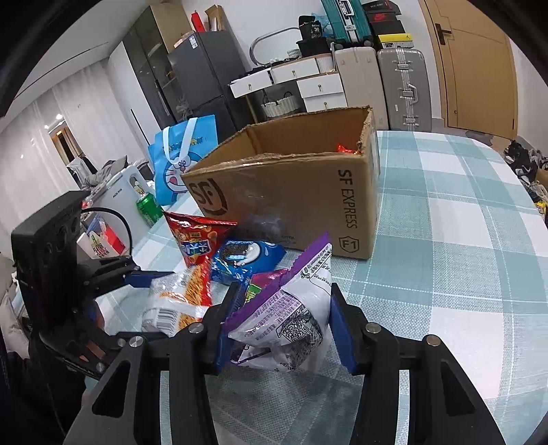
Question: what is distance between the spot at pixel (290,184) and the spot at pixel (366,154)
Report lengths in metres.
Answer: about 0.071 m

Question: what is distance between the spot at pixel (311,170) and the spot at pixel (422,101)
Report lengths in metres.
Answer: about 1.997 m

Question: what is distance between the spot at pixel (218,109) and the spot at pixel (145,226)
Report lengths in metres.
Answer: about 2.259 m

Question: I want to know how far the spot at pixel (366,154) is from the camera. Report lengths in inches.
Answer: about 5.5 in

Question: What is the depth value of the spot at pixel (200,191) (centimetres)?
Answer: about 24.4 cm

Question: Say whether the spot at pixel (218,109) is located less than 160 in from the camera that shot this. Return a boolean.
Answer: true

